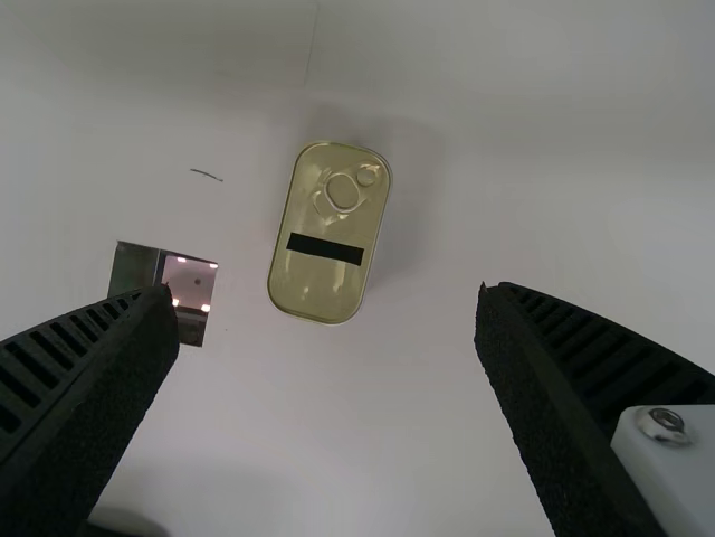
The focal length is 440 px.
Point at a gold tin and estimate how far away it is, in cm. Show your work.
Location: (341, 181)
Opposite edges: (307, 319), (350, 145)
Span in the image = √((350 − 307)² + (319 − 145)²) = 179 px
Actual span ≈ 10.0 cm
Depth = focal length × actual span ÷ span in the image = 440 × 10.0 ÷ 179 = 24.6 cm
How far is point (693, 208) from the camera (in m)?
0.291
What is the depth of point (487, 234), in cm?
29.4
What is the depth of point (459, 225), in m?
0.294
